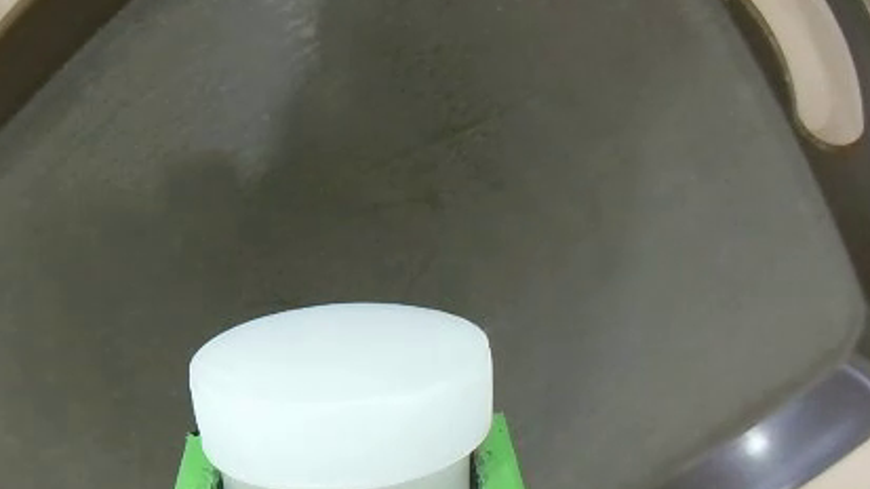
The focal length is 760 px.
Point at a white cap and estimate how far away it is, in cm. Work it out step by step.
Pixel: (329, 397)
Edges: (194, 398), (491, 398)
Span in the image = 491 - 194 = 297 px
Physical span ≈ 4.7 cm
Distance from the camera = focal length × physical span / span in the image = 760 × 4.7 / 297 = 12.0 cm
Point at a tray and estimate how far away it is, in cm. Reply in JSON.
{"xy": [405, 43], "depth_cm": 21.7}
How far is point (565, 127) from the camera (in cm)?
22.3
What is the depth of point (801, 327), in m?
0.243
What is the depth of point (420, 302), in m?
0.250
